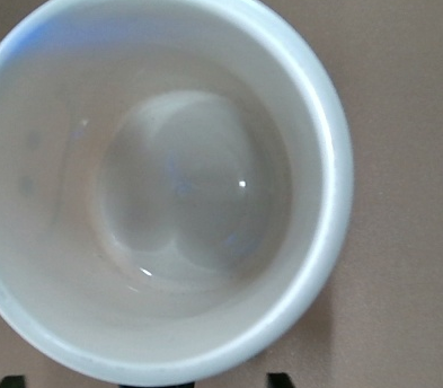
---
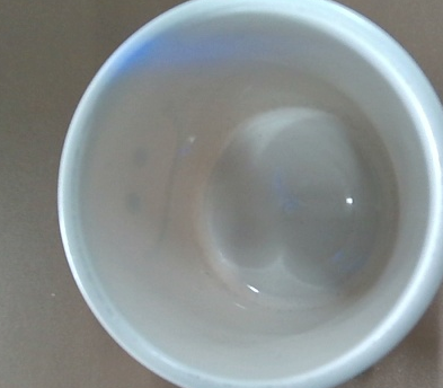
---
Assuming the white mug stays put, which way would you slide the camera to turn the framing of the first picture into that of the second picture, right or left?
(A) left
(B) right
A

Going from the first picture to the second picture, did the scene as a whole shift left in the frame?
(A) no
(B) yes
A

